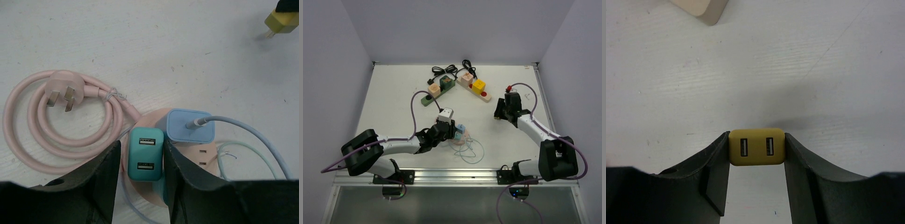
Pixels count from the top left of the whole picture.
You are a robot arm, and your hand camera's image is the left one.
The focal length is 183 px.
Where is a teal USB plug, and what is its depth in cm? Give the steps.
Position in the image: (146, 154)
Opposite edges: (143, 181), (146, 127)
Size in the image = √((146 - 143)² + (181 - 127)²) = 54 px
Actual size ≈ 4.0 cm
Distance = focal length · actual size / size in the image = 183 · 4.0 / 54 = 13.6 cm
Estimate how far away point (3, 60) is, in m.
0.193
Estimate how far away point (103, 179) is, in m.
0.092
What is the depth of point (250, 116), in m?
0.257
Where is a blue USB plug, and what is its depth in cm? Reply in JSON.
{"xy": [190, 126], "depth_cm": 14.4}
